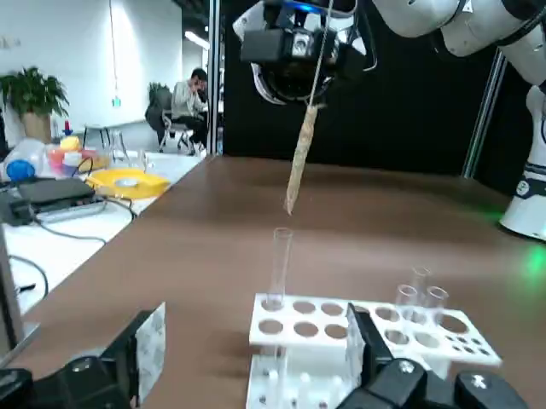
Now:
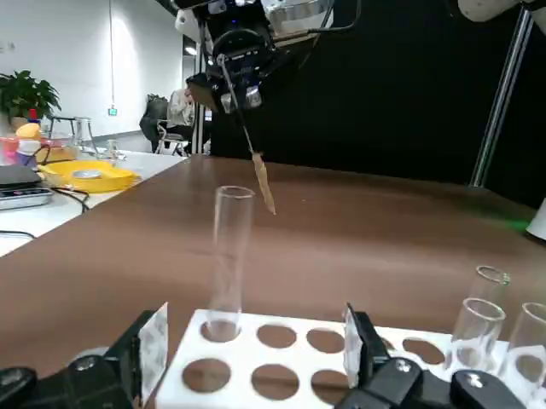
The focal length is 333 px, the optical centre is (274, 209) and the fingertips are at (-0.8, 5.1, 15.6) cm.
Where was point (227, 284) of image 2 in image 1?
[278, 279]
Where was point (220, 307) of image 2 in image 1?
[274, 291]
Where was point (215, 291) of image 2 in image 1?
[271, 283]
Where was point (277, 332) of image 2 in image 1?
[303, 305]
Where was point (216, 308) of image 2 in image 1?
[271, 292]
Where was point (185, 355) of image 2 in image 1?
[256, 318]
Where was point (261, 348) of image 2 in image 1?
[296, 313]
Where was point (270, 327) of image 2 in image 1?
[299, 302]
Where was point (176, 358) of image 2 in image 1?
[252, 320]
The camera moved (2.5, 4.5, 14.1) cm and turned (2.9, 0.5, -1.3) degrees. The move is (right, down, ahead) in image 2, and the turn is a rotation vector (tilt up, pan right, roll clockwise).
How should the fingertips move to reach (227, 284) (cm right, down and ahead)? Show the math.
In image 1: (278, 279)
Lens distortion: small
Without the rotation = (278, 279) rotated by (-2.9, -0.5, 1.3) degrees = (273, 297)
Shift in x = 273 - 227 = 46 px
Pixels from centre = 273 - 274 = -1 px
Depth = (focal length * move right - pixels from centre * move ahead) / shift = (333 * 2.5 - (-1) * 14.1) / 46 = (832.5 - (-14.1)) / 46 = 846.6 / 46 = 18.4 cm
Right of the camera = (x - centre x) * depth / focal length = (227 - 274) * 18.4 / 333 = -2.6 cm
Down from the camera = (y - centre y) * depth / focal length = (284 - 209) * 18.4 / 333 = 4.1 cm
Offset = (right, down, depth) - fingertips = (-2.6, 4.1, 18.4) - (-0.8, 5.1, 15.6) = (-1.8, -1.0, 2.8) cm
Between the fingers? no
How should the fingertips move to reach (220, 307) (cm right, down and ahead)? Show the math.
In image 1: (274, 291)
Lens distortion: small
Without the rotation = (274, 291) rotated by (-2.9, -0.5, 1.3) degrees = (269, 309)
Shift in x = 269 - 220 = 49 px
Pixels from centre = 269 - 274 = -5 px
Depth = (focal length * move right - pixels from centre * move ahead) / shift = (333 * 2.5 - (-5) * 14.1) / 49 = (832.5 - (-70.5)) / 49 = 903 / 49 = 18.4 cm
Right of the camera = (x - centre x) * depth / focal length = (220 - 274) * 18.4 / 333 = -3.0 cm
Down from the camera = (y - centre y) * depth / focal length = (307 - 209) * 18.4 / 333 = 5.4 cm
Offset = (right, down, depth) - fingertips = (-3.0, 5.4, 18.4) - (-0.8, 5.1, 15.6) = (-2.2, 0.3, 2.8) cm
Between the fingers? no
